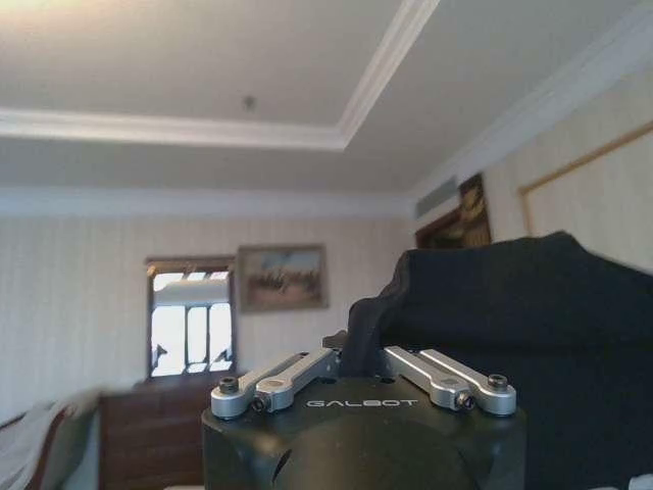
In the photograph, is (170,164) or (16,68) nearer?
(16,68)

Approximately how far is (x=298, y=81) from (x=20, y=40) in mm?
1354

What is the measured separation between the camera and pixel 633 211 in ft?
6.222

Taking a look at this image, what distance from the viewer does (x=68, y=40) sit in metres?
1.894

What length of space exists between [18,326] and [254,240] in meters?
1.919

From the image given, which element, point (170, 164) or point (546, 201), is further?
point (170, 164)

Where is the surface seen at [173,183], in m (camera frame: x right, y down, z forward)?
(-1.286, -0.560, 3.357)

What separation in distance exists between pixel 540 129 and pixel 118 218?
3.248 m

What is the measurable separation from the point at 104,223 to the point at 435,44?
9.461ft

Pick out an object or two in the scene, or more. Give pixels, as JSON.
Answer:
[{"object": "T-shirt", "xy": [510, 338]}]

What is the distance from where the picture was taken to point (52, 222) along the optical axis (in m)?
3.250

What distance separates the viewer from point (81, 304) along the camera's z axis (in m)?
3.179

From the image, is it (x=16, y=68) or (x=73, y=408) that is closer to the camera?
(x=16, y=68)

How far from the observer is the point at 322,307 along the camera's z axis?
145.02 inches

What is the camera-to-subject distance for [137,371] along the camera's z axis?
10.439 ft

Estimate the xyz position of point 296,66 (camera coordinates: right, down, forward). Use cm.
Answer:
(-17.3, -101.7, 222.1)

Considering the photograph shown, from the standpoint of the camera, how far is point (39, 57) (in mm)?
1989

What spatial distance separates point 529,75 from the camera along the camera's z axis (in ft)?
7.451
